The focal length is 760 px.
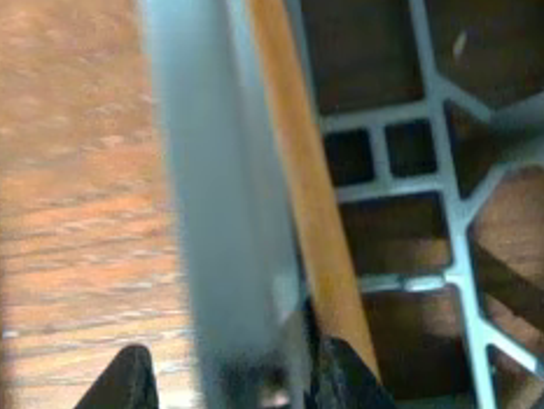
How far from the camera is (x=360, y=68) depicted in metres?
0.179

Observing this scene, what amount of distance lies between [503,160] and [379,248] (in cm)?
3.4

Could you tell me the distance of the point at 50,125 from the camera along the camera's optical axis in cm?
19.3

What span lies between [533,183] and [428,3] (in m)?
0.048

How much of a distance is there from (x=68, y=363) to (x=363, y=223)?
0.082 m

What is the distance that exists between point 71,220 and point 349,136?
0.074 meters

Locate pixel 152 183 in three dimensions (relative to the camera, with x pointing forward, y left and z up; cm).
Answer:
(19.0, 3.0, 0.6)

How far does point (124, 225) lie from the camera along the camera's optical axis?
191 mm

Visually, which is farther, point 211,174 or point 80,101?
point 80,101

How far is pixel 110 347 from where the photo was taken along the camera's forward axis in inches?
7.56

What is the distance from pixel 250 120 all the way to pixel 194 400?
0.113 m

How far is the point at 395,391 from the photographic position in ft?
0.577

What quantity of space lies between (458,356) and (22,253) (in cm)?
10.9

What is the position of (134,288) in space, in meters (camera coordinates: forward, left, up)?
(0.191, 0.035, -0.021)

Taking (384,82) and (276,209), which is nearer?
(276,209)

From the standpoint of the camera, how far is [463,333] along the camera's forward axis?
0.554 feet

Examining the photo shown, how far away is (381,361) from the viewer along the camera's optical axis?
0.579 ft

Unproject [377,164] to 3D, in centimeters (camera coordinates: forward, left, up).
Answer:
(16.8, -2.3, 0.9)

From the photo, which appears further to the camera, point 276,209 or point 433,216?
point 433,216

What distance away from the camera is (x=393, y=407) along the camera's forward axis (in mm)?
77

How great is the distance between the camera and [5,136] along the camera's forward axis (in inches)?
7.64
